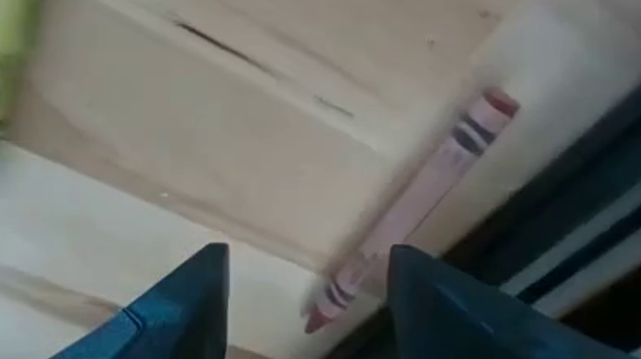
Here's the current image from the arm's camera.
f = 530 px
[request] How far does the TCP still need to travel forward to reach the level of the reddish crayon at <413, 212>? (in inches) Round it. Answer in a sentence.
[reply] Ignoring sideways offset, the reddish crayon at <413, 212> is ahead of the fingertips along the gripper's axis by 2 in.
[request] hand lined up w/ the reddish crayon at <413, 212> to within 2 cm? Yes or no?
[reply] no
